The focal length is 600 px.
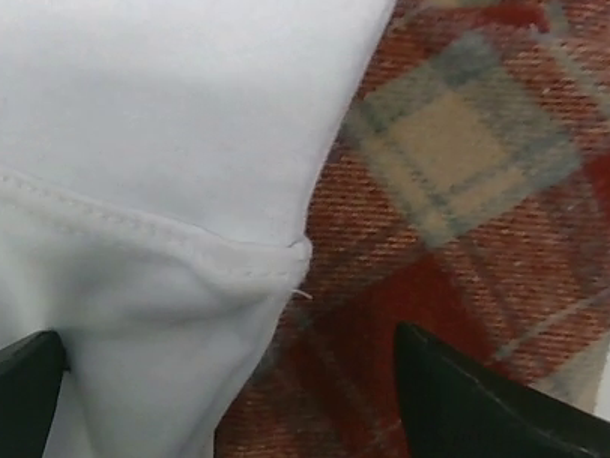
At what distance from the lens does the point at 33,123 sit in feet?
0.404

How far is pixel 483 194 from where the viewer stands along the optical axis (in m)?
0.164

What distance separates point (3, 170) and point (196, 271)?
4.8cm

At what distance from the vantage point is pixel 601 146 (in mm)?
161

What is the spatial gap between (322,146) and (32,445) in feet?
0.293

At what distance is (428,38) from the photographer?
15.9 cm

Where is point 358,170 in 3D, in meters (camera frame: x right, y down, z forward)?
(0.014, -0.015, 0.160)

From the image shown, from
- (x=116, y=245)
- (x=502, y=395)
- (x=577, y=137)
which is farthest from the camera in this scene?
(x=577, y=137)

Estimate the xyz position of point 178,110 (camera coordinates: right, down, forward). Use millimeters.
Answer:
(-27, -25, 125)

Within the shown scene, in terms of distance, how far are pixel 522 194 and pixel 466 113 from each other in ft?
0.086

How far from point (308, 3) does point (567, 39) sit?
0.076 metres

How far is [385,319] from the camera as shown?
166mm

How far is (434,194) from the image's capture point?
0.162 metres

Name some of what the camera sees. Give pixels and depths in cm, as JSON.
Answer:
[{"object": "white skirt", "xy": [63, 80], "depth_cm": 12.3}, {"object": "plaid skirt", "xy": [469, 200], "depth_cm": 16.4}]

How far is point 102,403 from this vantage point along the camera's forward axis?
0.427ft

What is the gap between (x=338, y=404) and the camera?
0.545 ft

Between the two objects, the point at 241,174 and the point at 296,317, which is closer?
the point at 241,174

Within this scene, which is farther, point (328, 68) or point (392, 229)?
point (392, 229)
